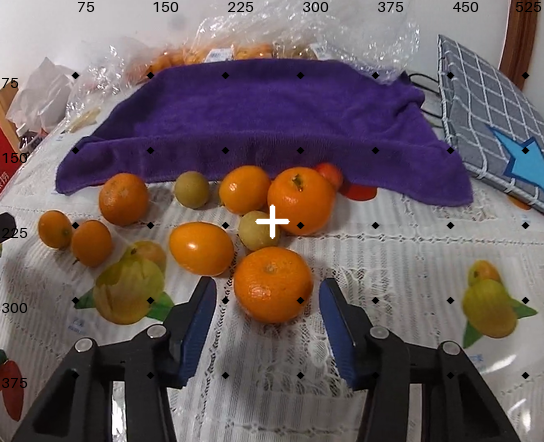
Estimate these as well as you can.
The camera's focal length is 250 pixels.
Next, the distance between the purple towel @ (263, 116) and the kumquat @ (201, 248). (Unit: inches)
6.9 inches.
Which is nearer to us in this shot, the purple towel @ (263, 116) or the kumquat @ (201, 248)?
The kumquat.
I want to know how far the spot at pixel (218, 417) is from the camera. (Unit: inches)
3.8 inches.
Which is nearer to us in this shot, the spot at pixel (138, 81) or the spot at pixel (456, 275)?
The spot at pixel (456, 275).
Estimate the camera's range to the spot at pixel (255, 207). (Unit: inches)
6.5 inches.
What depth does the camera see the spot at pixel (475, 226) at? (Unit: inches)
6.3 inches.
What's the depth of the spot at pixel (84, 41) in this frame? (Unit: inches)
15.9 inches.
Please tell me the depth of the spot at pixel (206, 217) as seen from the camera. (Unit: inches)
7.0 inches.
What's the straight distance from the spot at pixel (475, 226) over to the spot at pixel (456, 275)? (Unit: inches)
2.2 inches.
